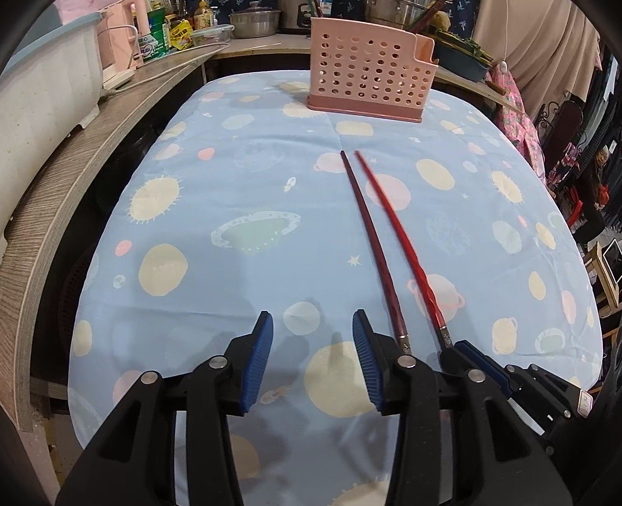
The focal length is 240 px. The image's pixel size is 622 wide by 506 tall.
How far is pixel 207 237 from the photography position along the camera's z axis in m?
0.19

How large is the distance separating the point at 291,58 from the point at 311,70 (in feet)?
1.21

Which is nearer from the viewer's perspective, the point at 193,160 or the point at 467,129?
the point at 193,160

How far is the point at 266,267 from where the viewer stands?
0.18 metres

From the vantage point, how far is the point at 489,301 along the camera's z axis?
0.17m

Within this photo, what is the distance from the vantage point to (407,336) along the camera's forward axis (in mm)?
152

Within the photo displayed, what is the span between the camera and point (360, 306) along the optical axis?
0.17 m

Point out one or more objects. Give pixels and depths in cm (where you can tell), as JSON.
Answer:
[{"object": "white tub", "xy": [41, 97]}, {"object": "dark red chopstick", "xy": [376, 248], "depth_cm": 18.8}, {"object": "tablecloth", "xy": [233, 195], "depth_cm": 21.3}, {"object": "wooden counter", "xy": [76, 163]}, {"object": "pink perforated utensil basket", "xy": [370, 87], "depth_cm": 27.4}, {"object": "bright red chopstick", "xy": [405, 242], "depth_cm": 19.4}]

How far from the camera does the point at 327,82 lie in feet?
0.90

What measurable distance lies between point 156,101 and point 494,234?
47.6cm

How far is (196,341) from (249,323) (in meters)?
0.04

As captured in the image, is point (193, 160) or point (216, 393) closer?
point (216, 393)

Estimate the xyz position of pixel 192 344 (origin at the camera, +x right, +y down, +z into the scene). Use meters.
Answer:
(-0.082, 0.063, 0.144)

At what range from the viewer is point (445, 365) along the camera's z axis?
137mm

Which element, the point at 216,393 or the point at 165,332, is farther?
the point at 165,332

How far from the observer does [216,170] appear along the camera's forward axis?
231 millimetres

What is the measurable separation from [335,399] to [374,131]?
304 mm

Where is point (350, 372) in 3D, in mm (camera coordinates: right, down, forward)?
(26, 77, 142)
